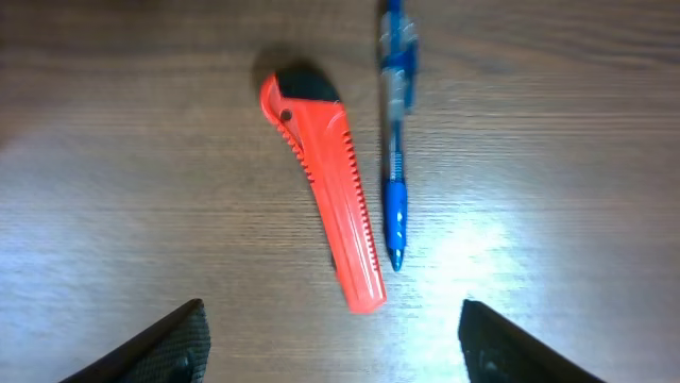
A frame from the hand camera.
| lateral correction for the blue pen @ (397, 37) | Right |
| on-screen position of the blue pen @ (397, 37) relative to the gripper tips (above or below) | Above |
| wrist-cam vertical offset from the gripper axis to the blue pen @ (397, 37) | Up: 2.7in |
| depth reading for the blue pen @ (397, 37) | 6.2in |
